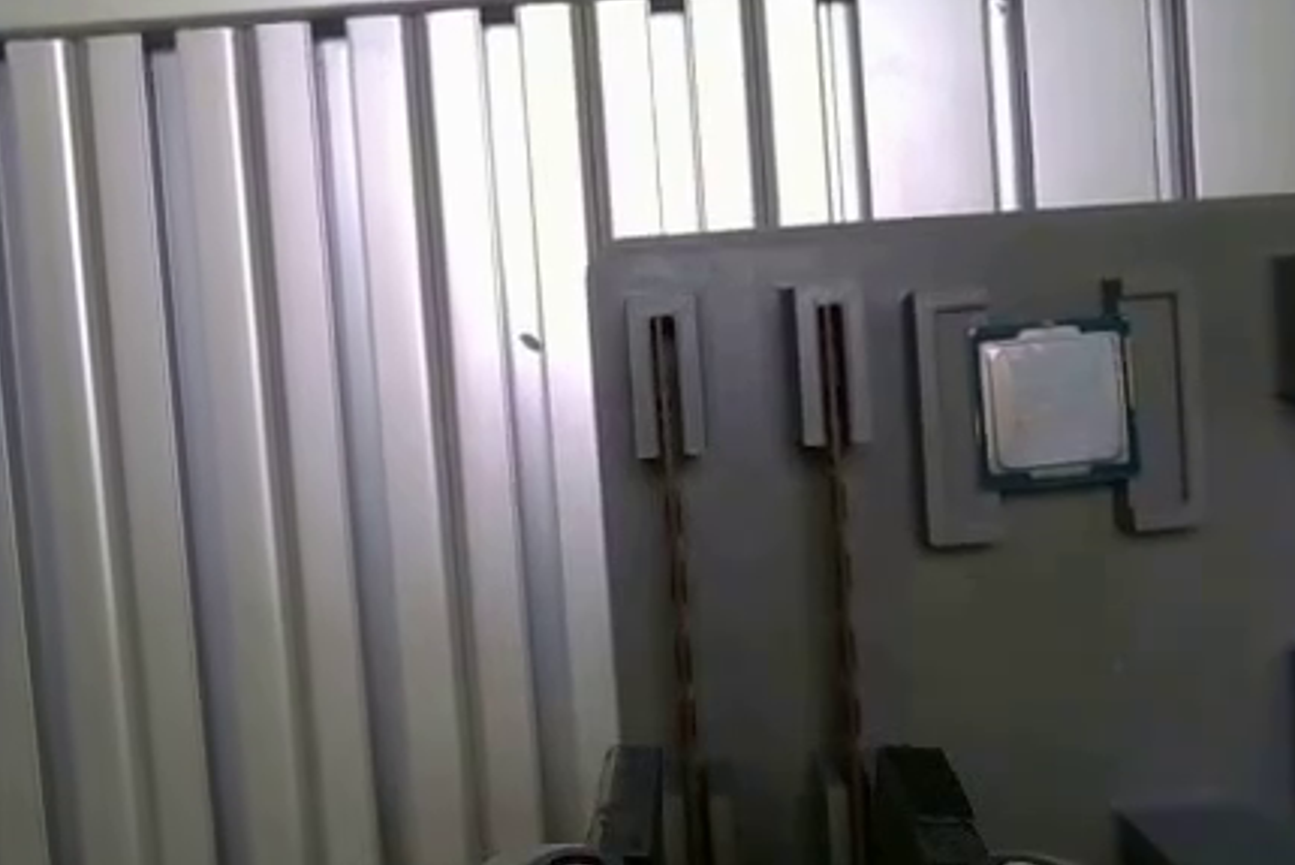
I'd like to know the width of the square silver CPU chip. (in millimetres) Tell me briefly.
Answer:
About 34 mm across.
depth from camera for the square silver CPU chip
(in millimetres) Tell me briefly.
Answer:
267 mm or so.
